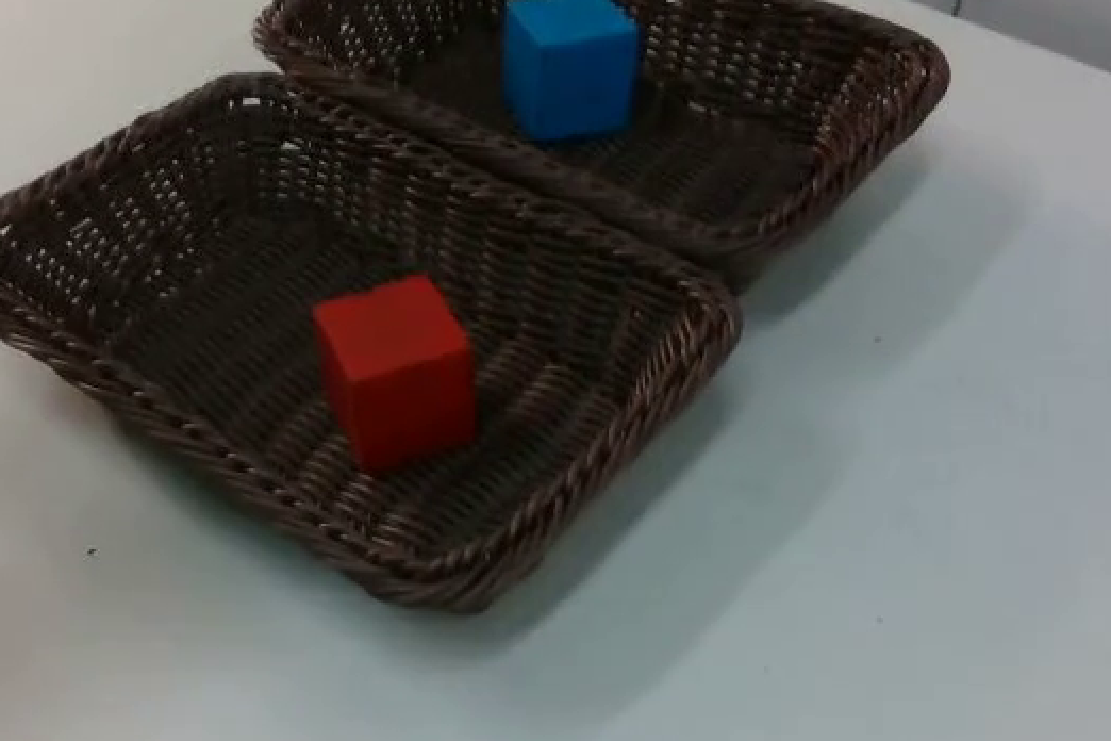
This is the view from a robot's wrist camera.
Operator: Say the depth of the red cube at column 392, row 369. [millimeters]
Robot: 474 mm
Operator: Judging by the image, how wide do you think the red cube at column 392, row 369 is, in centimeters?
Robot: 5.8 cm
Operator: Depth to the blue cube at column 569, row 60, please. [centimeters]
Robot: 61.1 cm
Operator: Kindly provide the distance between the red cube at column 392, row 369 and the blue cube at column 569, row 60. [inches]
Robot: 8.8 in
